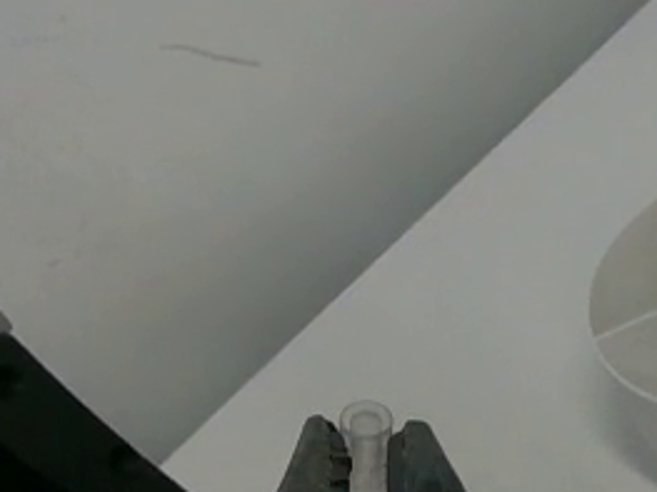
Input: Is pixel (543,243) further back in the scene than pixel (38,478)? True or false?
Output: true
Input: Is pixel (166,448) further back in the scene than pixel (156,11)? True or false?
Output: true
Input: Please report the distance between the lens and pixel (583,238). In mm, please.
Output: ~615 mm
Input: What distance separates pixel (435,413) from pixel (38,478), in mm?
Output: ~390 mm
Input: depth of pixel (400,413)
In mm, please.
Output: ~592 mm
Input: Find the distance between pixel (435,413) and the camera. In mm, please.
Output: ~576 mm
Input: Estimate the real-world distance between pixel (166,448) and pixel (400,413). In mm, please.
Output: ~265 mm
Input: Measure how far pixel (156,11) and pixel (583,238) are from each other. In mm, please.
Output: ~324 mm
